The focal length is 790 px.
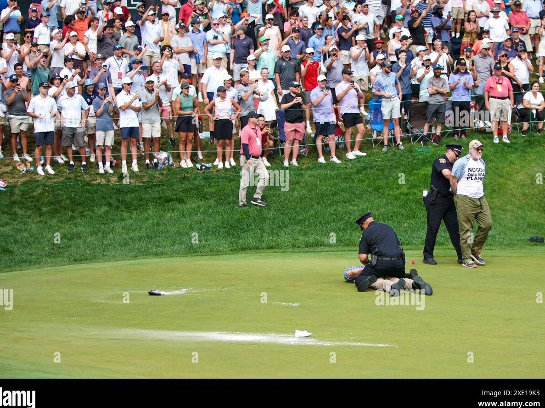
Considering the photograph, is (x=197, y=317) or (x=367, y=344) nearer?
(x=367, y=344)

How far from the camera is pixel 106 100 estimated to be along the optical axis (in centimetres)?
2306

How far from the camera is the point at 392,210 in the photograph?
21128 mm

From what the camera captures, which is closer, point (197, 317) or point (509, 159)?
point (197, 317)

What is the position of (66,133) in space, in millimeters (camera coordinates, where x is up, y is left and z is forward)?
(2084, 6095, 23415)

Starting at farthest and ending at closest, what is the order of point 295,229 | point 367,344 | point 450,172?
point 295,229 > point 450,172 > point 367,344

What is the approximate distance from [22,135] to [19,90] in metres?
1.34

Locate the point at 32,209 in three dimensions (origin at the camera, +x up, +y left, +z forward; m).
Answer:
(-0.14, 6.49, 21.45)

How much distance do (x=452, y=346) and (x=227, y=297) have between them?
4.48 meters

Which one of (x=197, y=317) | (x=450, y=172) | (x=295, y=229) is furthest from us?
(x=295, y=229)

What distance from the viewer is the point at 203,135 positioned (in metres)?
26.2

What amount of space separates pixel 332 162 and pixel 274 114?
7.85 ft

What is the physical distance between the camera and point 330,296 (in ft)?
40.8

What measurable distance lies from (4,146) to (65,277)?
11245 millimetres

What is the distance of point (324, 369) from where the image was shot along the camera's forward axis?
795cm

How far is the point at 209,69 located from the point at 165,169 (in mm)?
3706

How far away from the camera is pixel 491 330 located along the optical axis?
9754 mm

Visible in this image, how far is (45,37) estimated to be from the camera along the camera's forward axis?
26135mm

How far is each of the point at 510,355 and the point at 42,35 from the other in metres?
21.5

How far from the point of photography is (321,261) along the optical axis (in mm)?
16783

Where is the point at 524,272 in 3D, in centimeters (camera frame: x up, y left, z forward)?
(-127, -466, 1476)

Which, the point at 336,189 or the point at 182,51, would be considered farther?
the point at 182,51

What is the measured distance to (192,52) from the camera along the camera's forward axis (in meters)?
26.8
